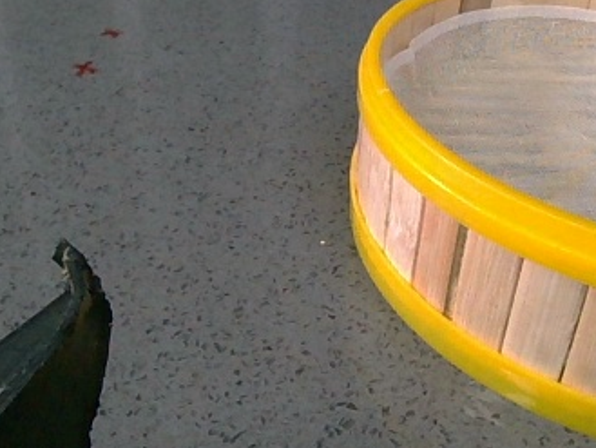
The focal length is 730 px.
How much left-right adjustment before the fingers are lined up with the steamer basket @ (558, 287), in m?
0.048 m right
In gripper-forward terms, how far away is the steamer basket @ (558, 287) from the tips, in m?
~0.068 m
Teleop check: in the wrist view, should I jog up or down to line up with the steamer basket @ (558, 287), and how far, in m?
0.059 m down
